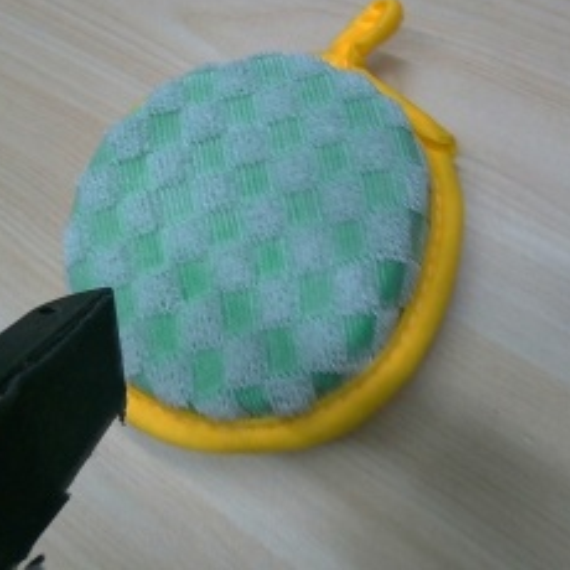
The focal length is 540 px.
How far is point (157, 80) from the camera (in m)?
0.20
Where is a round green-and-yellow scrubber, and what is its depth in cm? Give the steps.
Position in the image: (258, 236)
Edge pixels: (207, 68), (346, 431)
Span in the image = √((346 − 207)² + (431 − 68)²) = 389 px
Actual span ≈ 11.0 cm
Distance = focal length × actual span ÷ span in the image = 540 × 11.0 ÷ 389 = 15.3 cm
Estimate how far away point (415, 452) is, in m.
0.15
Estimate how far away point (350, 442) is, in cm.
15.2
